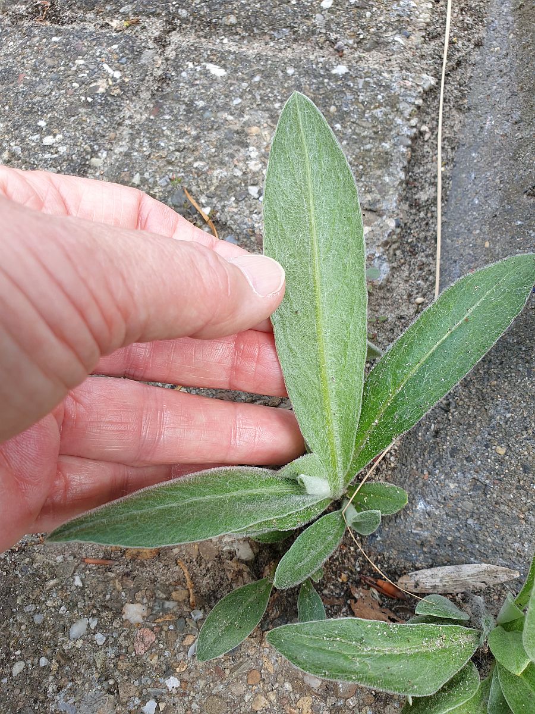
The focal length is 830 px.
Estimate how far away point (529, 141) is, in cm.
24.7
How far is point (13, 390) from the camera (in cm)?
15.8
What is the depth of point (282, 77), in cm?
26.8
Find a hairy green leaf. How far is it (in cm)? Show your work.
Position in the image: (317, 281)
Endpoints: (300, 95), (337, 492)
Span in pixels = sqrt((337 - 300)^2 + (492 - 95)^2) = 399 px
True span: about 10.1 cm
Depth = focal length * true span / span in pixels = 830 * 10.1 / 399 = 21.0 cm
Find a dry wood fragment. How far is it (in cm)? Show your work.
Position in the image: (457, 578)
Endpoints: (397, 582), (518, 574)
Span in pixels = sqrt((518 - 397)^2 + (582 - 574)^2) = 121 px
True span: about 3.1 cm
Depth = focal length * true span / span in pixels = 830 * 3.1 / 121 = 21.3 cm
